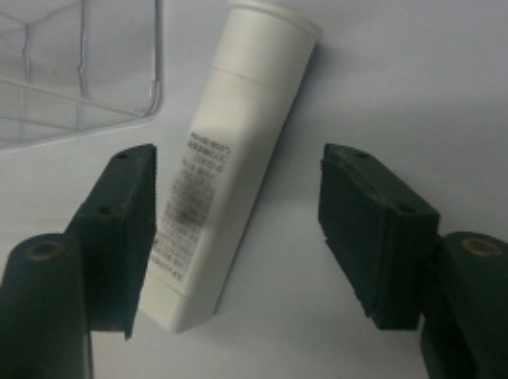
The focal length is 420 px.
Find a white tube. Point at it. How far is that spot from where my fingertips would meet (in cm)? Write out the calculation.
Where the fingertips would meet: at (235, 176), depth ≈ 11.2 cm
White tube: at (229, 161), depth ≈ 11.1 cm
Forward = object depth − fingertip depth = 11.1 − 11.2 = -0.1 cm
Right of the fingertips ≈ -0.2 cm
Down from the fingertips ≈ -0.4 cm
Distance = √(forward² + right² + down²) = √((-0.1)² + (-0.2)² + (-0.4)²) = 0.5 cm
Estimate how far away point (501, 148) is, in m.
0.094
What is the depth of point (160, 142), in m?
0.151
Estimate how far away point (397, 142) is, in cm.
10.6
